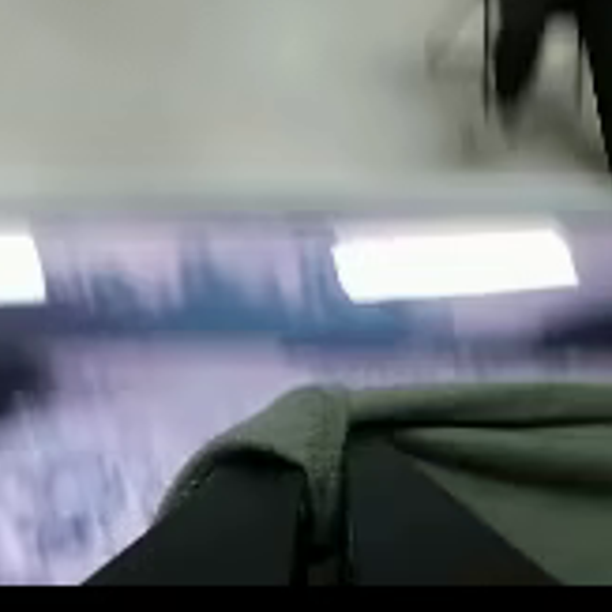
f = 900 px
Along the viewing direction, how far away is point (x=200, y=223)?
[A] 538 mm [B] 261 mm [C] 1108 mm
[C] 1108 mm
Along the viewing direction, how far away is point (x=223, y=369)?
[A] 936 mm [B] 2012 mm
[A] 936 mm
Along the viewing direction, how far away is point (x=76, y=227)?
[A] 622 mm [B] 1063 mm
[B] 1063 mm
Along the viewing direction, how far away is point (x=576, y=275)?
[A] 1174 mm [B] 2396 mm
[A] 1174 mm
Along the viewing direction, how far away is point (x=152, y=242)?
[A] 1066 mm [B] 585 mm
[A] 1066 mm
Along the viewing direction, how far away is point (x=546, y=290)?
[A] 2817 mm [B] 1141 mm [C] 726 mm [D] 1793 mm
[B] 1141 mm
Guess how far point (x=272, y=275) is from the lens.
[A] 1828 mm [B] 1063 mm
[B] 1063 mm
